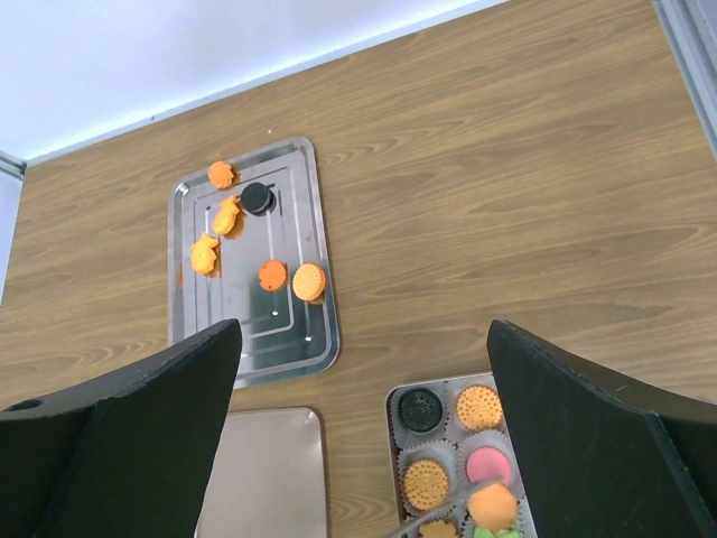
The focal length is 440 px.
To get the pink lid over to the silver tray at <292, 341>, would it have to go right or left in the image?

left

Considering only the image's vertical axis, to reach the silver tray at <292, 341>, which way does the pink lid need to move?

up

